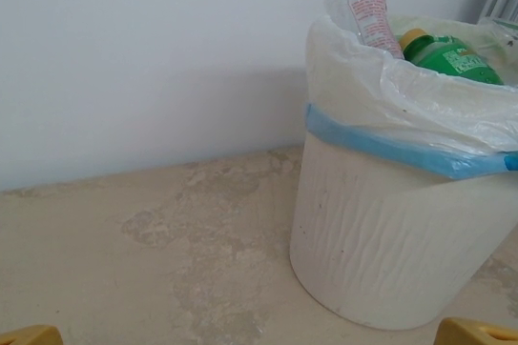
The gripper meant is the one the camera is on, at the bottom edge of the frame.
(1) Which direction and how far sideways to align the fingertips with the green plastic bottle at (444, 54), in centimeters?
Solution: 19.0 centimeters right
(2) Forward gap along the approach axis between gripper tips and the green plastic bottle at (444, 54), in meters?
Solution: ~0.311 meters
